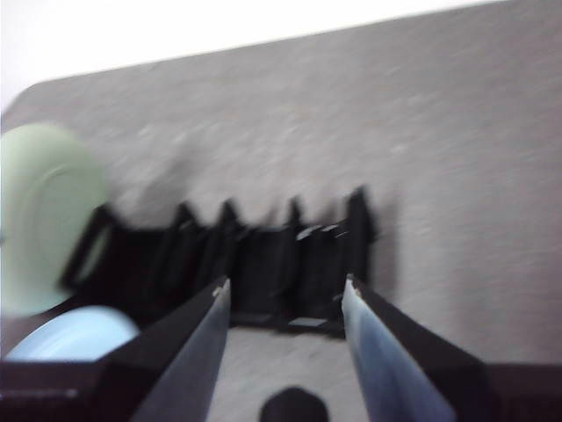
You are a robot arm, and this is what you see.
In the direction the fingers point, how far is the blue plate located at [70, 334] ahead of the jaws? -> 0.247 meters.
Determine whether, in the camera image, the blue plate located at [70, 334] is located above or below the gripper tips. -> Below.
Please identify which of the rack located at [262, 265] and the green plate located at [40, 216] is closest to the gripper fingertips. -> The rack.
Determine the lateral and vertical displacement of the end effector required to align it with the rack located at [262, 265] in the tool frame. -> Left: 0.026 meters, down: 0.134 meters.
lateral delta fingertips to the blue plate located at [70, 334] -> Left: 0.241 meters.
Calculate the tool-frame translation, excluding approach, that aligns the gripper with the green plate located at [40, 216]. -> Left: 0.249 meters, down: 0.079 meters.
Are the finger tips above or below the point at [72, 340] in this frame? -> Above.
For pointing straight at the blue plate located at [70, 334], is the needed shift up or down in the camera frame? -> Down.
